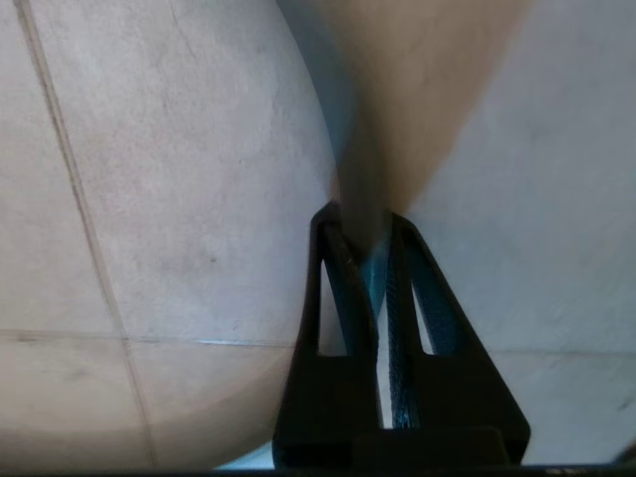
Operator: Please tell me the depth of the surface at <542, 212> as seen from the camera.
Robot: The depth is 10.5 centimeters.
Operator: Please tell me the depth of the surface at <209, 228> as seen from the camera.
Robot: The depth is 12.5 centimeters.
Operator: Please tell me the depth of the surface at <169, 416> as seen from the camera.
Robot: The depth is 17.0 centimeters.
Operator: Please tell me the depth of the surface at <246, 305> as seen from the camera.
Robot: The depth is 13.8 centimeters.
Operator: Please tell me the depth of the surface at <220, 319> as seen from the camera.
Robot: The depth is 14.2 centimeters.
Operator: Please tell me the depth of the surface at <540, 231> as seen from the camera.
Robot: The depth is 10.8 centimeters.
